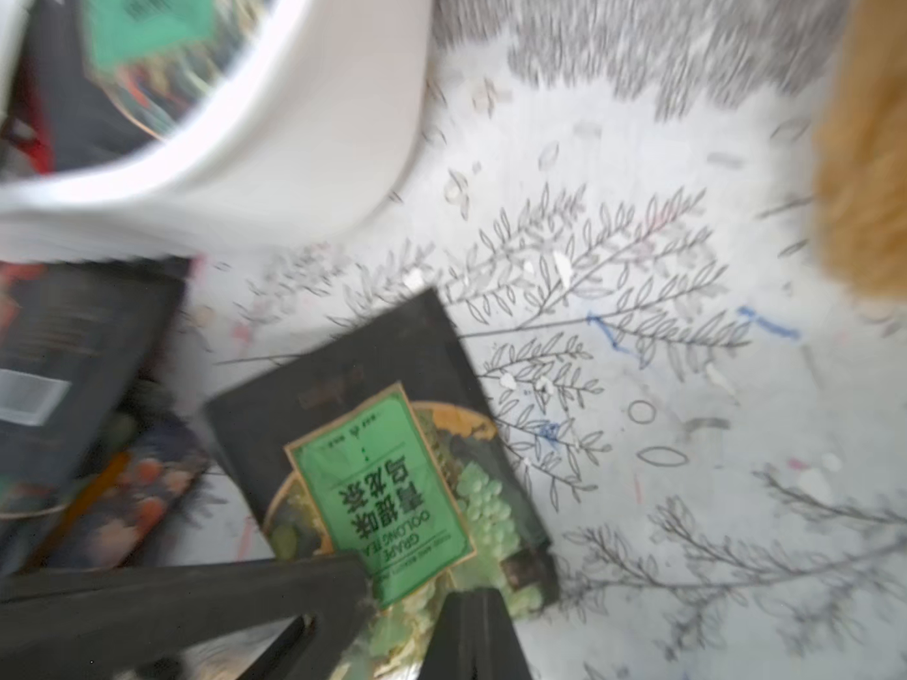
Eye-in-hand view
Hey, how wide's the green label at pixel column 367, row 467?
(A) 0.06 m
(B) 0.04 m
(B)
In this picture, how far from the camera is the green label at pixel column 367, row 467?
(A) 0.12 m
(B) 0.03 m
(C) 0.01 m
(D) 0.06 m
(A)
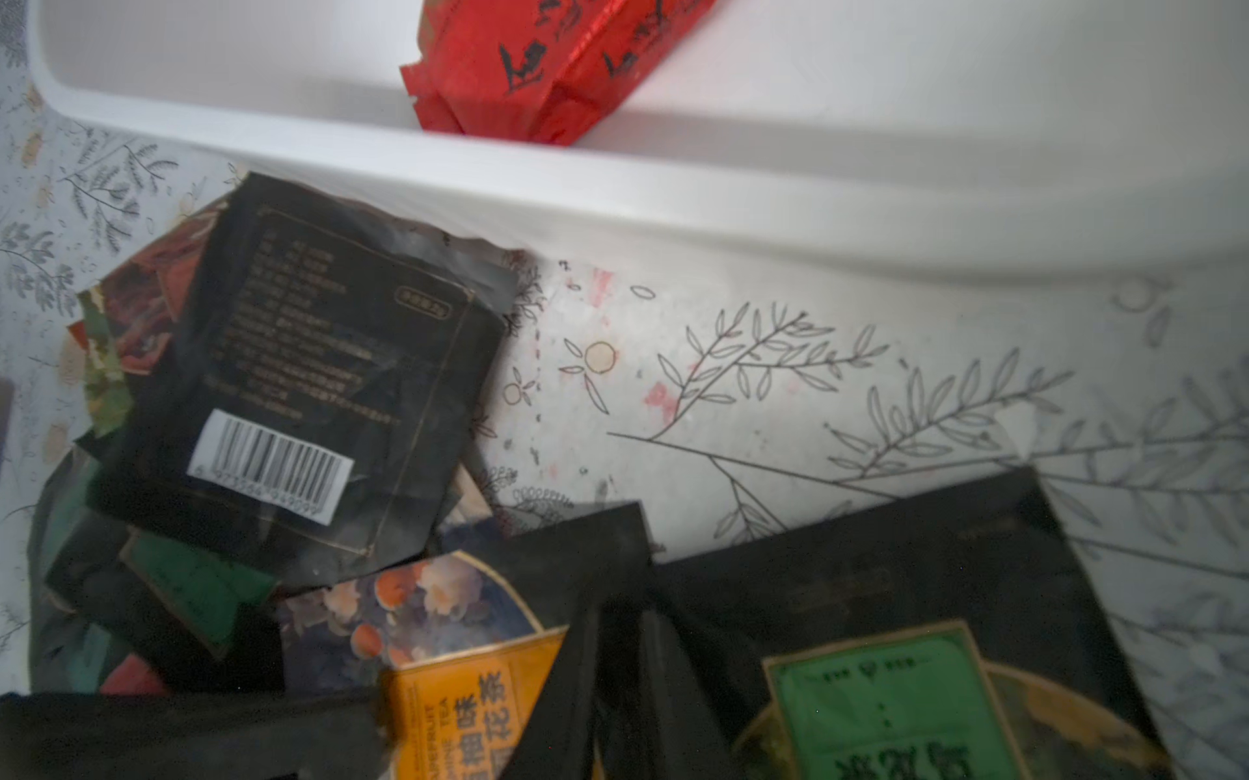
In this picture, how far from the camera is the white barcode sticker at pixel column 270, row 467?
(A) 0.23 m
(B) 0.11 m
(C) 0.05 m
(B)
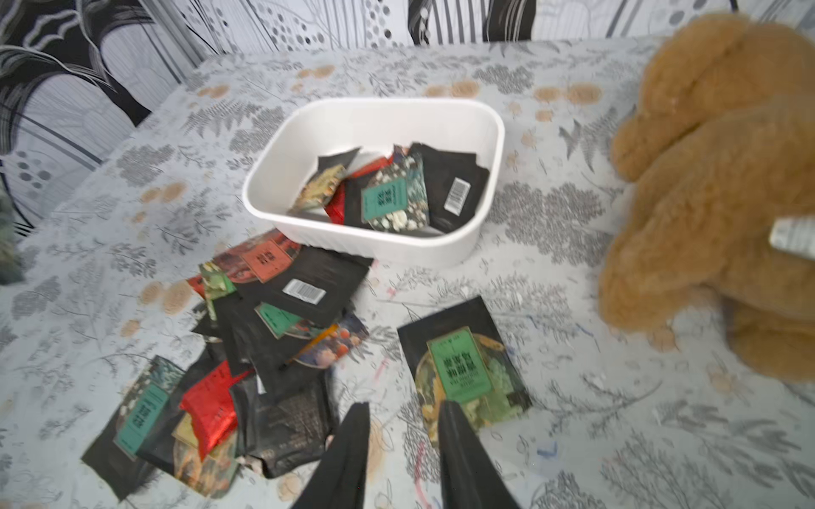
In this picture, how far from the camera is the storage box at pixel column 332, row 126?
(A) 0.20 m
(B) 0.11 m
(C) 0.06 m
(D) 0.36 m
(D)
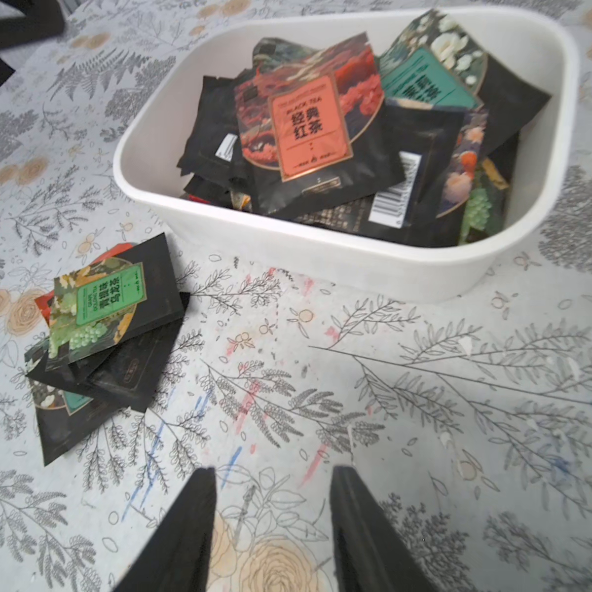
In this picture, how far from the camera is the orange-label tea bag at pixel column 312, row 134?
(A) 0.18 m
(B) 0.08 m
(C) 0.37 m
(A)
